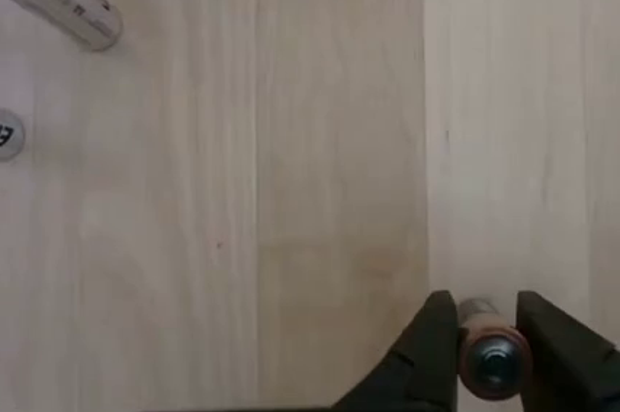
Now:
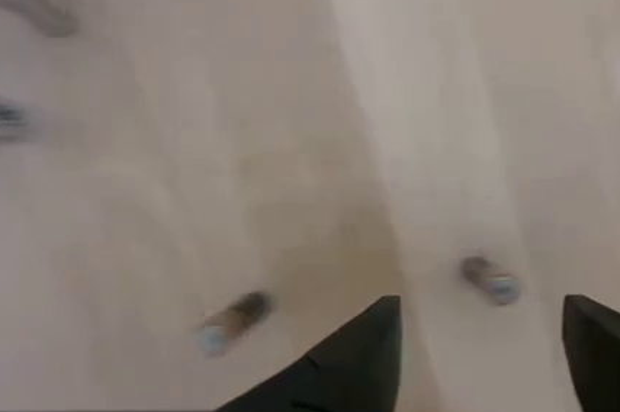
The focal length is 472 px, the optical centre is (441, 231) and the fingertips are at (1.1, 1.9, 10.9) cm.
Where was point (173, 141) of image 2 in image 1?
[194, 202]
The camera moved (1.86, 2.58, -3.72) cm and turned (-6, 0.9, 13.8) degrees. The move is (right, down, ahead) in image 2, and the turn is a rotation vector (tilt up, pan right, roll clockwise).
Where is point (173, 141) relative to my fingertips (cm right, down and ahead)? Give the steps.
In image 1: (194, 202)
Lens distortion: small
Corrected for the turn = (194, 202) rotated by (6, -0.9, -13.8) degrees = (177, 214)
Disparity in y = 214 - 141 = 73 px
Pixels from centre = 214 - 231 = -17 px
Depth = (focal length * move down - pixels from centre * move ahead) / disparity = (472 * 2.58 - (-17) * (-3.72)) / 73 = (1217.76 - 63.24) / 73 = 1154.52 / 73 = 15.8 cm
Right of the camera = (x - centre x) * depth / focal length = (173 - 441) * 15.8 / 472 = -9.0 cm
Down from the camera = (y - centre y) * depth / focal length = (141 - 231) * 15.8 / 472 = -3.0 cm
Offset = (right, down, depth) - fingertips = (-9.0, -3.0, 15.8) - (1.1, 1.9, 10.9) = (-10.1, -4.9, 4.9) cm
Would the fingertips close on that exact spot? no
